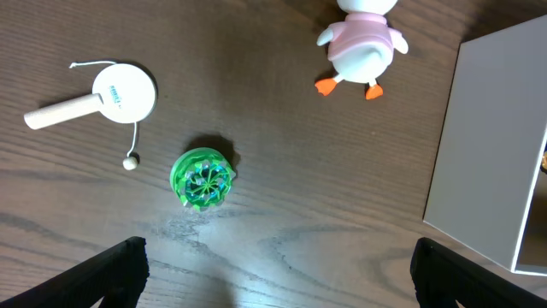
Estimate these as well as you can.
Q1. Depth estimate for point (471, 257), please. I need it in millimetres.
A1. 311 mm

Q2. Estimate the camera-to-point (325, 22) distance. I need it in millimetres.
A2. 259 mm

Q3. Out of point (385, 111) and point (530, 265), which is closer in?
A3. point (530, 265)

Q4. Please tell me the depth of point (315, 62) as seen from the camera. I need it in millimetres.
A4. 262 mm

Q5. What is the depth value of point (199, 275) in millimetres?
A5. 276 mm

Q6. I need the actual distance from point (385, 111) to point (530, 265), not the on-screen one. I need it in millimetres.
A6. 165 mm

